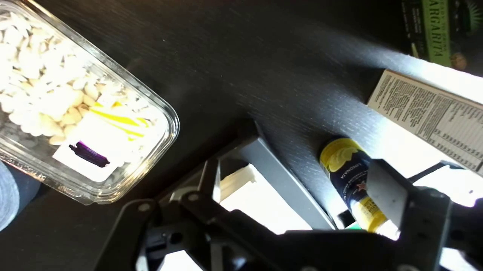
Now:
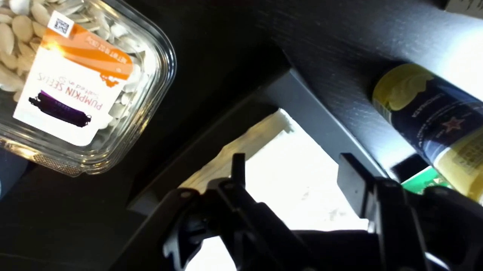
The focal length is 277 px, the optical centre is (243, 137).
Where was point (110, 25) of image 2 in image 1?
[136, 100]
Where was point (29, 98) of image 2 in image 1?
[69, 145]
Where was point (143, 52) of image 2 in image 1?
[156, 119]
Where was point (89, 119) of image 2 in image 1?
[108, 162]
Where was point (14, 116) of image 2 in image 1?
[53, 156]
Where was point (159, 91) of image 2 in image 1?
[163, 146]
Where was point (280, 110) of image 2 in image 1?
[249, 165]
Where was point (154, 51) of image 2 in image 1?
[164, 119]
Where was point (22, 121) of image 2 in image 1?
[58, 159]
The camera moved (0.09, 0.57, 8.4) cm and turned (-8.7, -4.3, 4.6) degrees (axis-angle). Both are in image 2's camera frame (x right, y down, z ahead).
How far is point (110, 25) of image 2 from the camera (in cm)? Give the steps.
In image 1: (136, 100)
Lens distortion: small
With the camera's turn undone = (136, 100) rotated by (8.7, 4.3, -4.6) degrees = (152, 66)
Parallax in x = 152 - 110 = 42 px
Pixels from centre = 152 - 243 = -91 px
Depth = (focal length * move right - pixels from centre * move ahead) / parallax = (277 * 0.09 - (-91) * 8.4) / 42 = (24.93 - (-764.4)) / 42 = 789.33 / 42 = 18.8 cm
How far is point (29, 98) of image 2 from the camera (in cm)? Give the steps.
In image 1: (69, 145)
Lens distortion: small
With the camera's turn undone = (69, 145) rotated by (8.7, 4.3, -4.6) degrees = (96, 116)
Parallax in x = 96 - 29 = 67 px
Pixels from centre = 96 - 243 = -147 px
Depth = (focal length * move right - pixels from centre * move ahead) / parallax = (277 * 0.09 - (-147) * 8.4) / 67 = (24.93 - (-1234.8)) / 67 = 1259.73 / 67 = 18.8 cm
